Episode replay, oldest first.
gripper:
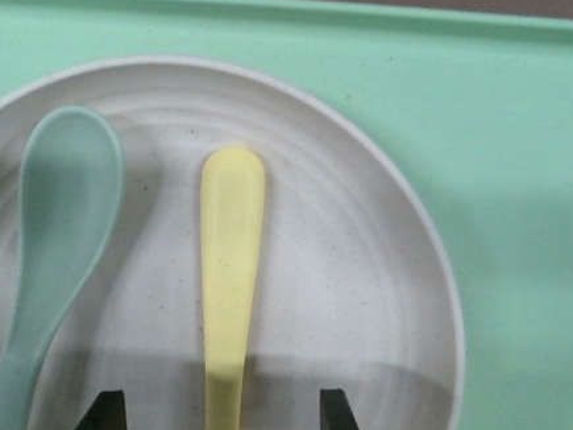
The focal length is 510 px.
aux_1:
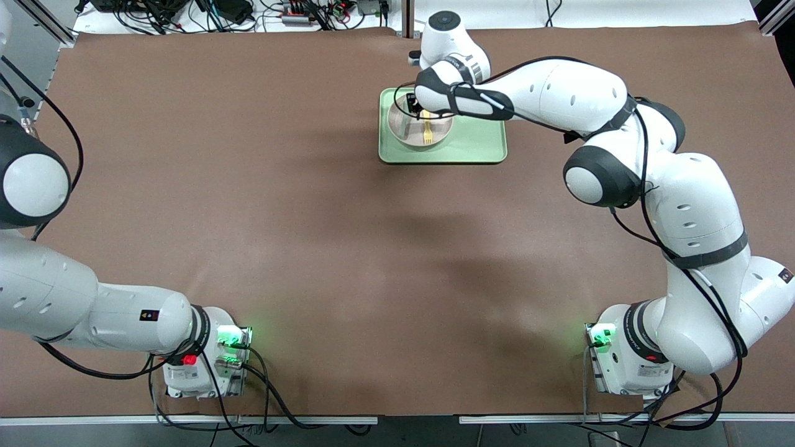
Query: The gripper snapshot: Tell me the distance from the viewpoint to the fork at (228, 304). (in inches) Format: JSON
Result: {"result_in": 7.0}
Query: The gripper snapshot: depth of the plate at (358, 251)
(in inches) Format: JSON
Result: {"result_in": 7.3}
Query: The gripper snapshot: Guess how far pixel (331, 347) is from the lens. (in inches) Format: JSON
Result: {"result_in": 7.4}
